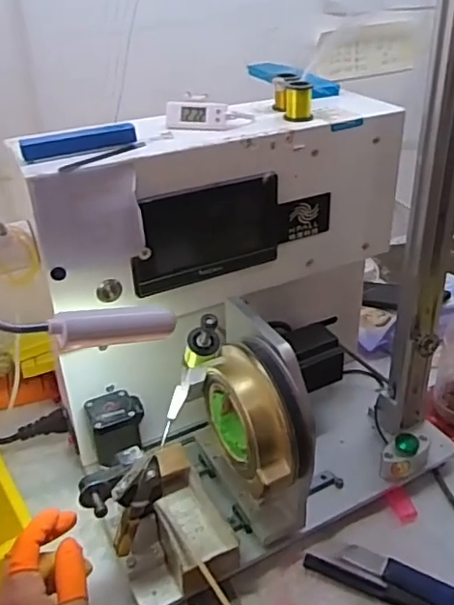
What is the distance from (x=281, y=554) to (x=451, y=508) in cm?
17.2

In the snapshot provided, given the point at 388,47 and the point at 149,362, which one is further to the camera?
the point at 388,47

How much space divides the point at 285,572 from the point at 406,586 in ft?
0.334

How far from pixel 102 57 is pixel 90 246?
347mm

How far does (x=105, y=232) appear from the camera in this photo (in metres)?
0.447

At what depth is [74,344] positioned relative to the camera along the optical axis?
0.361 meters

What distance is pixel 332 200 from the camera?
538mm

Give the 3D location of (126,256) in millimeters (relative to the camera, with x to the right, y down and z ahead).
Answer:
(-81, -37, 464)

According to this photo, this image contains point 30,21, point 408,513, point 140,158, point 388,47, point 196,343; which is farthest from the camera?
point 388,47

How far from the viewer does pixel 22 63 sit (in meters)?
0.645

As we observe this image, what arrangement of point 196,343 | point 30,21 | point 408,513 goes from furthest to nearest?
1. point 30,21
2. point 408,513
3. point 196,343

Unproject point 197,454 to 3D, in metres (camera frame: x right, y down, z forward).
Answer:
(-0.030, 0.155, 0.601)

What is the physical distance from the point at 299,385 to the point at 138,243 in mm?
168

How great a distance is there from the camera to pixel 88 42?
2.195ft

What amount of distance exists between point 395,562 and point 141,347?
30.2 cm

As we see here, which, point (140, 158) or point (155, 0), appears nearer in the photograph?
point (140, 158)

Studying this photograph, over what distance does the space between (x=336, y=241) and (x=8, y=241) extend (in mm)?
301

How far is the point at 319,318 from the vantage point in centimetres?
67.9

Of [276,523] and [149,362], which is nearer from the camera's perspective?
[276,523]

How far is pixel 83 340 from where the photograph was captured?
0.364 metres

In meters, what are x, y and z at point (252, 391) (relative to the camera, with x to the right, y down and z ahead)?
(0.020, 0.067, 0.439)

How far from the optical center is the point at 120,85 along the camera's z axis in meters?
0.704

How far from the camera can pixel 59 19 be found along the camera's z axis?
64.3cm
